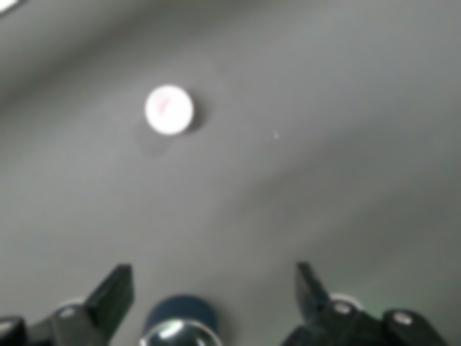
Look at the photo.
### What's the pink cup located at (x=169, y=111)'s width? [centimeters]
7.9 cm

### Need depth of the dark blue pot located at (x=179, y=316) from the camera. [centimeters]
54.2 cm

